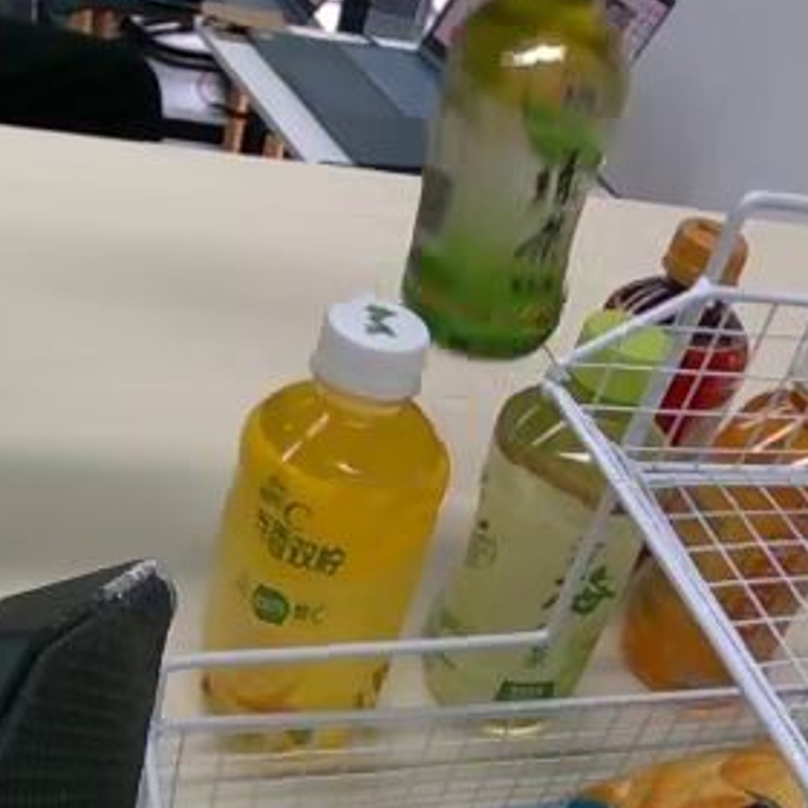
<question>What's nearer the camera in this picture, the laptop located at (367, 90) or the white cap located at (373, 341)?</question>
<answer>the white cap</answer>
